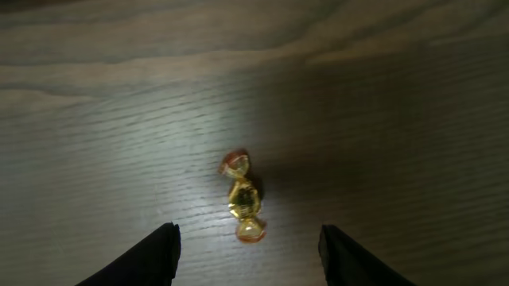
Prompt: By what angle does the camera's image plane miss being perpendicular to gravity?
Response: 5°.

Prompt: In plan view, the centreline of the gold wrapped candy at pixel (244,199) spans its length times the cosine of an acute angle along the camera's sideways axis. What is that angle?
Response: 76°.

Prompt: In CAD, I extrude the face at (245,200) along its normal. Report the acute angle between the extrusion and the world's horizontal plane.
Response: 75°.

